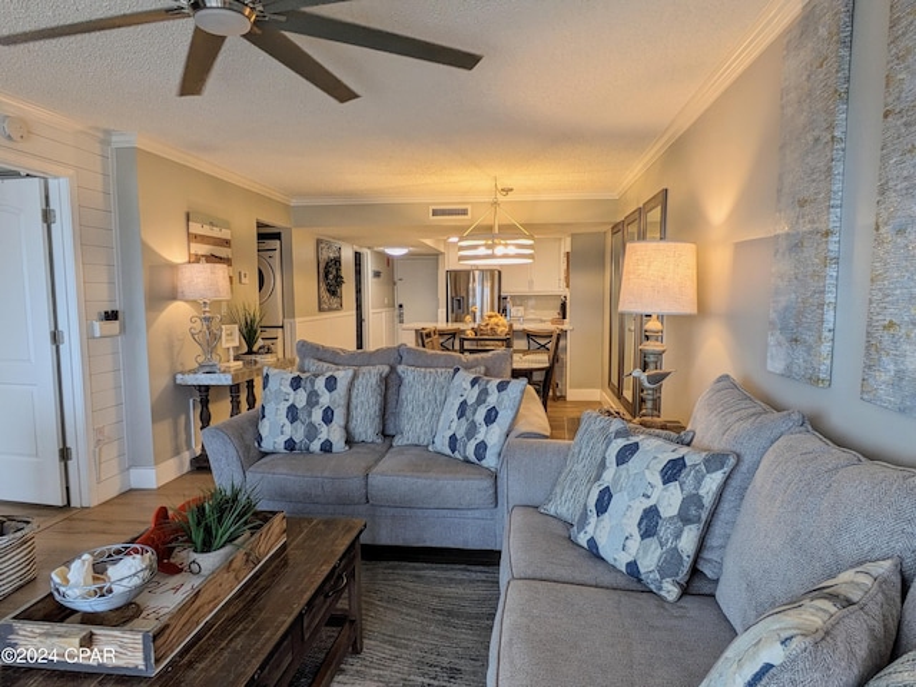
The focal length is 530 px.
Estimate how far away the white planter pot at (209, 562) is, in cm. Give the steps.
Endpoints: (187, 563), (234, 553)
Actual size ~ 13.1 cm
Size in the image = sqrt((234 - 187)**2 + (563 - 553)**2) = 48 px
Distance from the camera = focal length * actual size / size in the image = 530 * 13.1 / 48 = 144.6 cm
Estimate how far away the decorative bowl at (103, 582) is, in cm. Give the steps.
Endpoints: (50, 592), (157, 564)
Actual size ~ 26.0 cm
Size in the image = sqrt((157 - 50)**2 + (592 - 564)**2) = 111 px
Distance from the camera = focal length * actual size / size in the image = 530 * 26.0 / 111 = 124.1 cm
